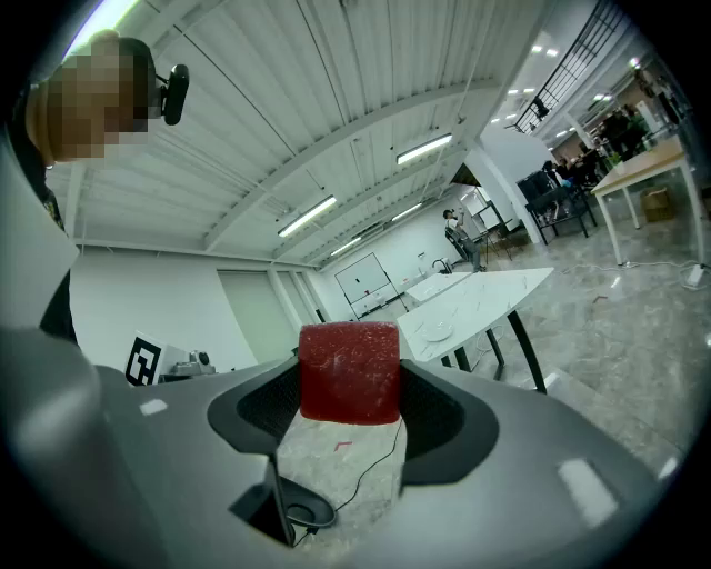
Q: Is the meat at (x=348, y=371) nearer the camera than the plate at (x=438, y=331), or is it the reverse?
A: The nearer one is the meat.
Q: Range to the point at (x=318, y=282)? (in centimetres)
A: That's 500.8 centimetres.
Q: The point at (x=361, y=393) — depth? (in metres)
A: Close to 0.081 metres.
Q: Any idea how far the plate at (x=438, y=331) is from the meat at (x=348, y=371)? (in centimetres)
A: About 70.5 centimetres apart.
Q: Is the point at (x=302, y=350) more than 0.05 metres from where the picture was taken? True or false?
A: true
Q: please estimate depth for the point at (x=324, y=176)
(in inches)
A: Estimated at 98.8 inches.
